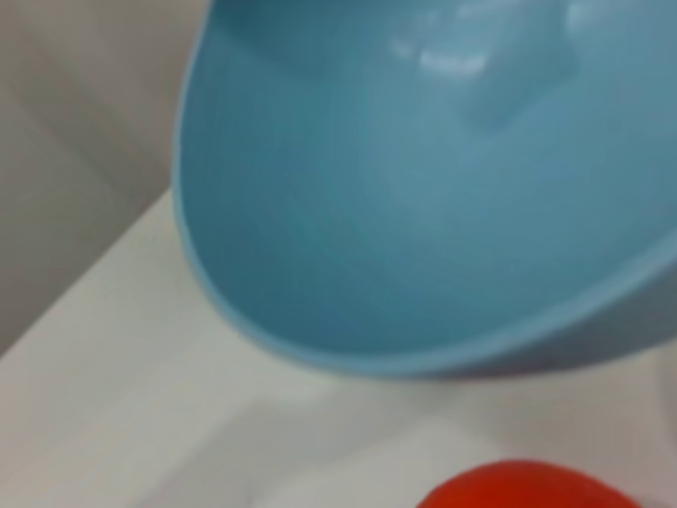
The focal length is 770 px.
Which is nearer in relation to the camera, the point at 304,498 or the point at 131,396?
the point at 304,498

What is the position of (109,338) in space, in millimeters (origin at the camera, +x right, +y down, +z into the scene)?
(-166, 61, 559)

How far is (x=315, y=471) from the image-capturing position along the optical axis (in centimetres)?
36.1

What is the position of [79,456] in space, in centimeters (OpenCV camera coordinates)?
(-16.1, 12.6, 47.9)

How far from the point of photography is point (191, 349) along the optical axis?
0.489 m

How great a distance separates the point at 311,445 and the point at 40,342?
0.335 m

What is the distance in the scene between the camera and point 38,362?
0.596 meters

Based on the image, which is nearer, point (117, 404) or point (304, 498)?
point (304, 498)

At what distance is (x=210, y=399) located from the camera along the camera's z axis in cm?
44.3

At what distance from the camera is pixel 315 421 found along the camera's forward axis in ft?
1.261

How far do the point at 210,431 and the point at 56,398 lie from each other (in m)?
0.175

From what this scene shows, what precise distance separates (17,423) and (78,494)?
12.6 centimetres

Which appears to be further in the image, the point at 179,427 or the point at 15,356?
the point at 15,356

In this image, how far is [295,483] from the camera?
1.194 ft

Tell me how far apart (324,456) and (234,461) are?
0.191ft

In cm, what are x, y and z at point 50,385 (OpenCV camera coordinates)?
(-21.0, 9.6, 56.1)

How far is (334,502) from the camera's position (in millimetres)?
343

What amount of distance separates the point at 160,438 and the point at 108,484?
39 millimetres

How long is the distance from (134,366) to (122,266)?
0.455 ft

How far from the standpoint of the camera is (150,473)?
429 mm

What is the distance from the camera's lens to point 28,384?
1.906 ft
